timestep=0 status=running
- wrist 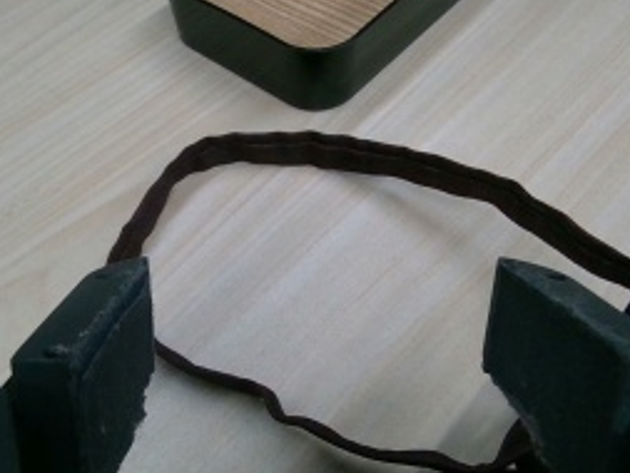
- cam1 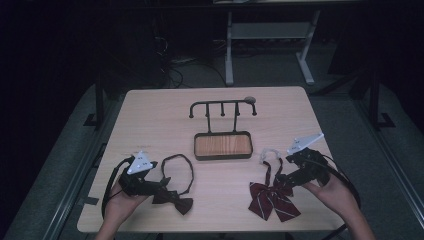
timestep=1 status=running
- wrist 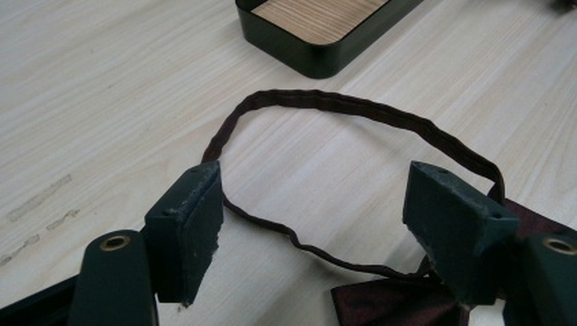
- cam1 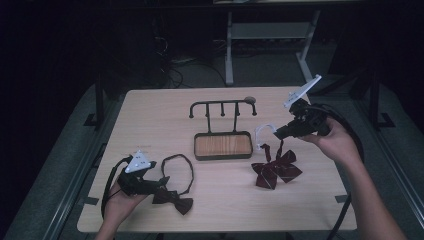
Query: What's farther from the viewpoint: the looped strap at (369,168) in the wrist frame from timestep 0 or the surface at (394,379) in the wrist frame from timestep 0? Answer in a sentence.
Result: The looped strap at (369,168) in the wrist frame from timestep 0 is further.
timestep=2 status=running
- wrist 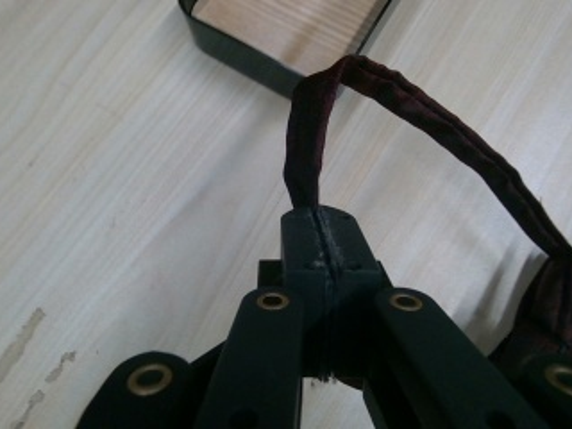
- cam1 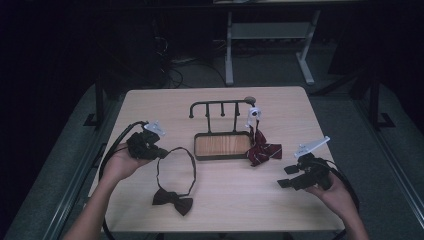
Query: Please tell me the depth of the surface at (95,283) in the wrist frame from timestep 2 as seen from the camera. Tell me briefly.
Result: Around 7.7 in.
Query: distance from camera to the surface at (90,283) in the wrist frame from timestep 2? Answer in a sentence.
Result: The surface at (90,283) in the wrist frame from timestep 2 sits about 7.7 in away.
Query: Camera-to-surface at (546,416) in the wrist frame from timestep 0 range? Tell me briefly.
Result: About 3.4 in.
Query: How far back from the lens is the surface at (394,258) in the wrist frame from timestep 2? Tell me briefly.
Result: About 7.9 in from the camera.
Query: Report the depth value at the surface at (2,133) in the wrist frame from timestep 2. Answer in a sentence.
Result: Its depth is about 8.3 in.
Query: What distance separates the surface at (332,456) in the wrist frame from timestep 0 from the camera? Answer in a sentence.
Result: I'd estimate 6.0 in.
